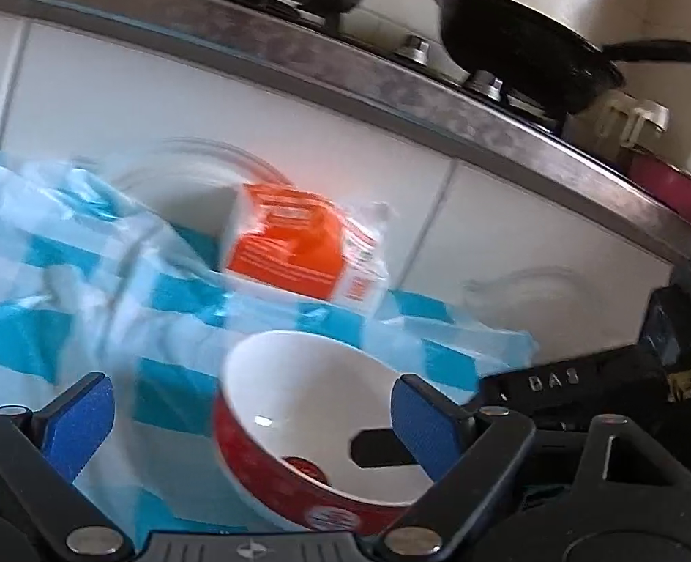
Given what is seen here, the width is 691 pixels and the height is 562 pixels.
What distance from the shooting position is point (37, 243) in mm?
283

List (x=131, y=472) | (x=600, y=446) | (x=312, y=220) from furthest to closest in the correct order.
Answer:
(x=312, y=220) → (x=131, y=472) → (x=600, y=446)

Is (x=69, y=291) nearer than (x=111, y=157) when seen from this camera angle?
Yes

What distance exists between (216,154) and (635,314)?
0.440 meters

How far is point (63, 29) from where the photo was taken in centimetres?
32.8

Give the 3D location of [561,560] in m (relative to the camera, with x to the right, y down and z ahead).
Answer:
(0.028, 0.034, 0.057)

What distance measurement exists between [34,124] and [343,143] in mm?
254

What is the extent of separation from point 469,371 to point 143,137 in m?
0.311

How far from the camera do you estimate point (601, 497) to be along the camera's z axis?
69 millimetres

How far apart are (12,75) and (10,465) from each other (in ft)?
1.218

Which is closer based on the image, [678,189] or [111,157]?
[111,157]

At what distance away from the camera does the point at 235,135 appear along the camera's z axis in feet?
1.380

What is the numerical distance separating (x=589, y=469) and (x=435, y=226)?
41.3 cm

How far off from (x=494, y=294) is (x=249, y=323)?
26.3cm

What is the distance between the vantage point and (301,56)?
397 millimetres

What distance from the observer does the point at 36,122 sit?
1.155 ft

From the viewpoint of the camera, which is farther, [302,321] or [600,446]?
[302,321]

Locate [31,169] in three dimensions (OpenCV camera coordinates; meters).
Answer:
(-0.225, -0.080, 0.341)

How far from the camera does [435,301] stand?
48.6 cm

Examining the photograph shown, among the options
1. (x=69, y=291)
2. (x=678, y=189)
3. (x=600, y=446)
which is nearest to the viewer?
(x=600, y=446)

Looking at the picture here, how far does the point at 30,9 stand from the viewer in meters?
0.307

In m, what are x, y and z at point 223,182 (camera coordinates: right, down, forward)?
(-0.097, -0.079, 0.425)

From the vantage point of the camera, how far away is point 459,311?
0.488 meters
